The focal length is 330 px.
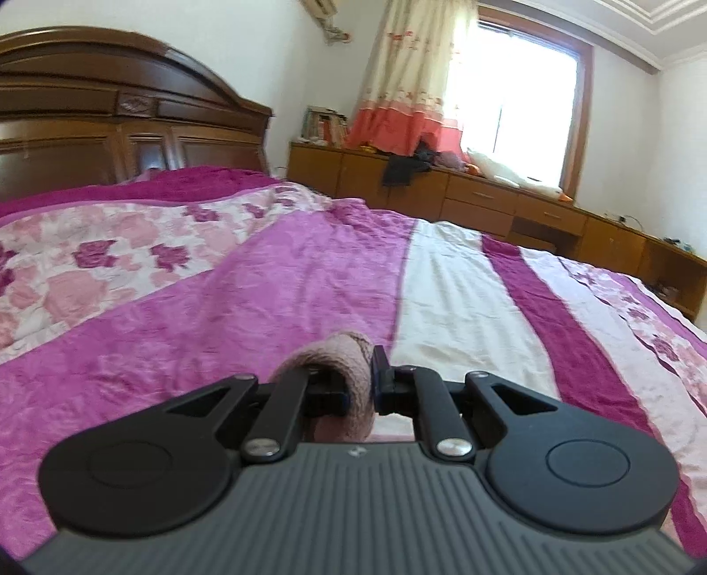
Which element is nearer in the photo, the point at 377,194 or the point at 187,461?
the point at 187,461

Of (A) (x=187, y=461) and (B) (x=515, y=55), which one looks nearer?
(A) (x=187, y=461)

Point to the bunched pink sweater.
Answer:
[341, 353]

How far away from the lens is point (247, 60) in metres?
1.440

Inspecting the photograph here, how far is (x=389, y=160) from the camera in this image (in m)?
2.212

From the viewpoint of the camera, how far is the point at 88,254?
1.403 ft

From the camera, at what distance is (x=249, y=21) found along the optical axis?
1.302m

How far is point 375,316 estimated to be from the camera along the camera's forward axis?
57.1cm

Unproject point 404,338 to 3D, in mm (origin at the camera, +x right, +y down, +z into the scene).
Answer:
(71, 104, 513)

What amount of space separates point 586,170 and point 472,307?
102.38 inches

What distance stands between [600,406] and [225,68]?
184.2 cm

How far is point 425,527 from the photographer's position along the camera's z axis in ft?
0.129

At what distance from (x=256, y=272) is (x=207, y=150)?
94.0 cm

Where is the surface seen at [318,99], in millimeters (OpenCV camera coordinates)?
(-347, -1461, 2498)

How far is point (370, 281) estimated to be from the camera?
711 millimetres

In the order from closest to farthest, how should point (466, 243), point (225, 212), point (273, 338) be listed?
point (273, 338) < point (225, 212) < point (466, 243)

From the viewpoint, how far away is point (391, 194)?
7.494ft

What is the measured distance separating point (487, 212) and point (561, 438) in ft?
7.763
